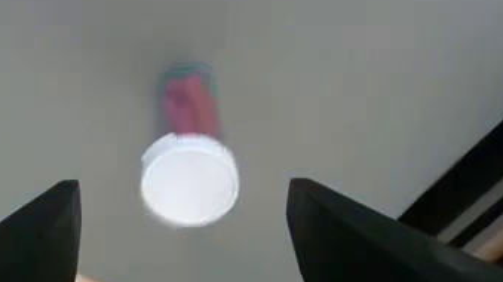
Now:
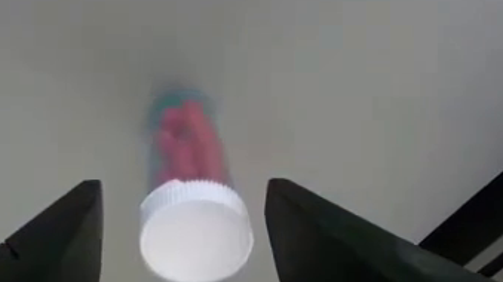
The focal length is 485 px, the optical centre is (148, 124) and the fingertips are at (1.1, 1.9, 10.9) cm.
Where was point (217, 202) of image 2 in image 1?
[209, 153]
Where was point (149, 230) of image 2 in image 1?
[149, 176]
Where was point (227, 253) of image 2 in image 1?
[220, 195]
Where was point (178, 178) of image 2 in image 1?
[174, 133]
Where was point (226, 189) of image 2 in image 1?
[217, 143]
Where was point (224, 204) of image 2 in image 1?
[215, 154]
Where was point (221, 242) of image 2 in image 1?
[215, 185]
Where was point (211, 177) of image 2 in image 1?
[204, 132]
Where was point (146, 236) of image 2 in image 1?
[146, 181]
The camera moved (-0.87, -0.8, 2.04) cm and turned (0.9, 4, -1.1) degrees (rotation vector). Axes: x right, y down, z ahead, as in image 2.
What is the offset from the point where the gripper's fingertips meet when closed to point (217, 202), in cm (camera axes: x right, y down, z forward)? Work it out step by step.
In image 1: (209, 153)
Lens distortion: small
Corrected for the turn = (209, 153) rotated by (-0.9, -4, 1.1) degrees = (174, 161)
Parallax in x = 174 - 217 = -43 px
Pixels from centre = 174 - 148 = 26 px
Depth = (focal length * move right - pixels from centre * move ahead) / parallax = (485 * (-0.87) - 26 * 2.04) / (-43) = (-421.95 - 53.04) / (-43) = -474.99 / (-43) = 11.0 cm
Right of the camera = (x - centre x) * depth / focal length = (217 - 148) * 11.0 / 485 = 1.6 cm
Down from the camera = (y - centre y) * depth / focal length = (202 - 124) * 11.0 / 485 = 1.8 cm
Offset = (right, down, depth) - fingertips = (1.6, 1.8, 11.0) - (1.1, 1.9, 10.9) = (0.5, -0.1, 0.1) cm
Between the fingers? yes
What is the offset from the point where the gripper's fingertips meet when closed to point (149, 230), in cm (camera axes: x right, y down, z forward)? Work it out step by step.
In image 1: (149, 176)
Lens distortion: small
Corrected for the turn = (149, 176) rotated by (-0.9, -4, 1.1) degrees = (114, 184)
Parallax in y = 184 - 230 = -46 px
Pixels from centre = 184 - 124 = 60 px
Depth = (focal length * move down - pixels from centre * move ahead) / parallax = (485 * (-0.8) - 60 * 2.04) / (-46) = (-388 - 122.4) / (-46) = -510.4 / (-46) = 11.1 cm
Right of the camera = (x - centre x) * depth / focal length = (149 - 148) * 11.1 / 485 = 0.0 cm
Down from the camera = (y - centre y) * depth / focal length = (230 - 124) * 11.1 / 485 = 2.4 cm
Offset = (right, down, depth) - fingertips = (0.0, 2.4, 11.1) - (1.1, 1.9, 10.9) = (-1.1, 0.5, 0.2) cm
Between the fingers? yes
